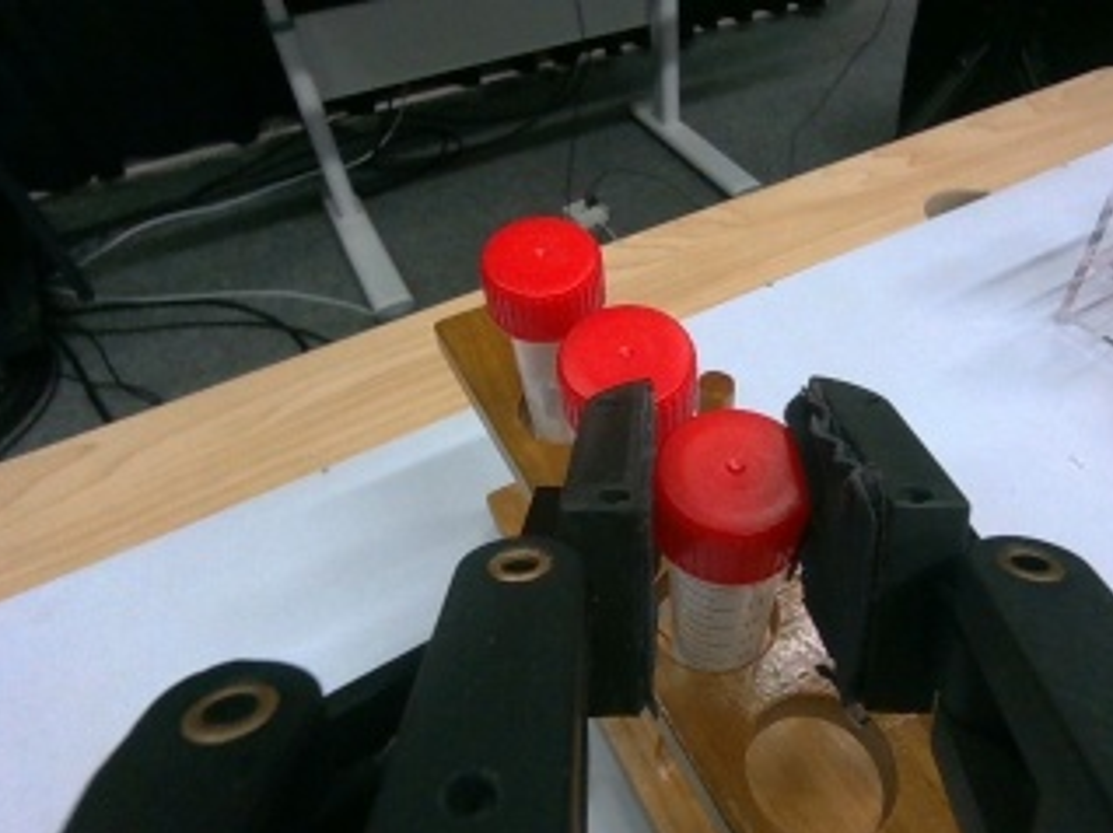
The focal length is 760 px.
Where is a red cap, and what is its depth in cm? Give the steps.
Position in the image: (540, 253)
Edge pixels: (542, 218), (542, 341)
Apparent size = 341 − 218 = 123 px
Real size ≈ 2.2 cm
Distance from the camera = focal length × real size / apparent size = 760 × 2.2 / 123 = 13.6 cm
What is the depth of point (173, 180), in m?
1.704
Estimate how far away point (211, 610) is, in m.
0.235
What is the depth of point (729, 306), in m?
0.332
